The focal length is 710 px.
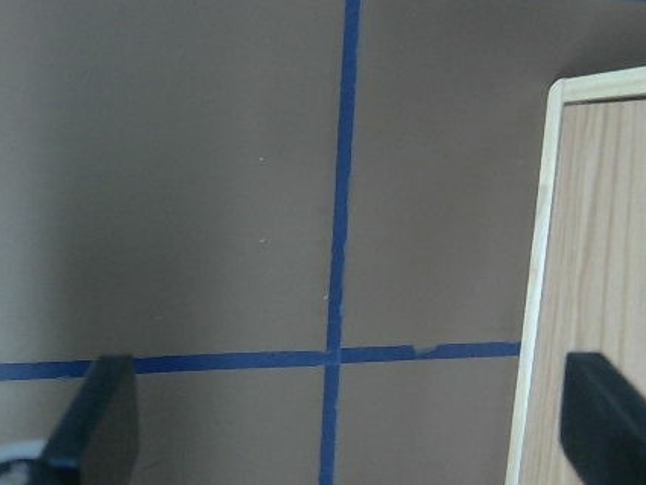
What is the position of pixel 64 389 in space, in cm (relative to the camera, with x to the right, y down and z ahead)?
(-14.9, 8.5, 40.9)

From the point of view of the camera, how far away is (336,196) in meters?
0.434

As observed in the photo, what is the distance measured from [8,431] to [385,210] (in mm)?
255

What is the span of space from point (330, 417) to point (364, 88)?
8.08 inches

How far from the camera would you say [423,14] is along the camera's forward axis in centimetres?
43.1

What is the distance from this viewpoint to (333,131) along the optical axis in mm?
427

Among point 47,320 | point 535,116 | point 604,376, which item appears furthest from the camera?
point 535,116

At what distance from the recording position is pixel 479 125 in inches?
17.76

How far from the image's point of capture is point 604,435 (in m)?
0.128

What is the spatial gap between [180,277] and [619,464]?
0.323 m

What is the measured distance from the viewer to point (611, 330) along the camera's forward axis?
397 mm

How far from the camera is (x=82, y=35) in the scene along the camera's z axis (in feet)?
1.256

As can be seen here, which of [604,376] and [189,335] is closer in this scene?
[604,376]

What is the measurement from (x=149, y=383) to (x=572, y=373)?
0.322 meters

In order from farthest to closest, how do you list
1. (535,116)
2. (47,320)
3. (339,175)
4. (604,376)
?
(535,116) > (339,175) > (47,320) > (604,376)

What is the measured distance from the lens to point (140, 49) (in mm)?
392

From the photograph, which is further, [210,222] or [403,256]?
[403,256]

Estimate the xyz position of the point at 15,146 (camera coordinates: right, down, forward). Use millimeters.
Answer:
(-169, -53, 383)

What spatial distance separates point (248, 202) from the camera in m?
0.420

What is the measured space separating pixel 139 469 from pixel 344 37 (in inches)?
11.22

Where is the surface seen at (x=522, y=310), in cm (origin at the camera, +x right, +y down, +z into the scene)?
(13.2, 4.5, 47.9)
